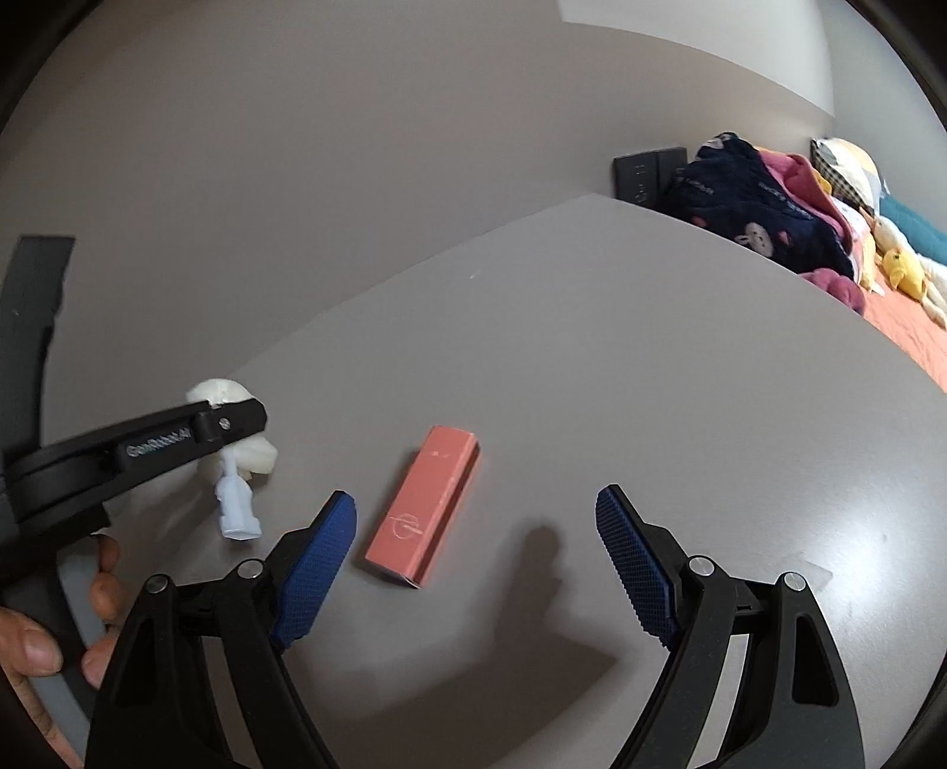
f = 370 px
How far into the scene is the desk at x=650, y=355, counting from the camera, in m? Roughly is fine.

0.18 meters

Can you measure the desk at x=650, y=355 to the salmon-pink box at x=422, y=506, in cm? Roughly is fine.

14 centimeters

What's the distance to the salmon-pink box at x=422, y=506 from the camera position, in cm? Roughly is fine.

13 centimeters

